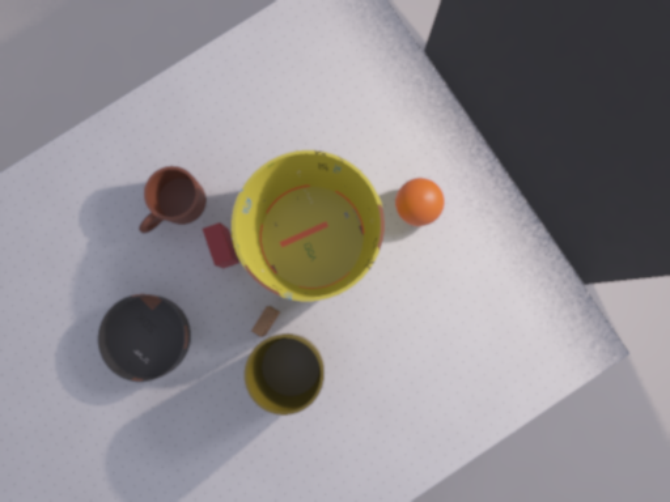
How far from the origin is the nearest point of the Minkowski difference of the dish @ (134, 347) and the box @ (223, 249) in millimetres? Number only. 78
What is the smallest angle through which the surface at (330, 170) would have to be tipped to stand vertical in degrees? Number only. 6
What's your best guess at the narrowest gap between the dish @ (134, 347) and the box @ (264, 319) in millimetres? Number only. 87
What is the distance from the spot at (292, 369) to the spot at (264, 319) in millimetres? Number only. 89
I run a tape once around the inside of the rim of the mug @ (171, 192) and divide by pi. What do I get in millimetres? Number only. 63
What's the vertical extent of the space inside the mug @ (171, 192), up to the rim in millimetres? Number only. 50
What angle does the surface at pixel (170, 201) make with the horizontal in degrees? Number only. 0
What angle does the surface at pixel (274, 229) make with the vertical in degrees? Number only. 90
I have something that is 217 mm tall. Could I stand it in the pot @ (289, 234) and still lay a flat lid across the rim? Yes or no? No.
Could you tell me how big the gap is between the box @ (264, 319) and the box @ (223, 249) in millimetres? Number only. 73
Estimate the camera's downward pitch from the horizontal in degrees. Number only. 85
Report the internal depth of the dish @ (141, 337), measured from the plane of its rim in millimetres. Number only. 32
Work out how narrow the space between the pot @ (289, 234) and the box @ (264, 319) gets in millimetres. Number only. 24
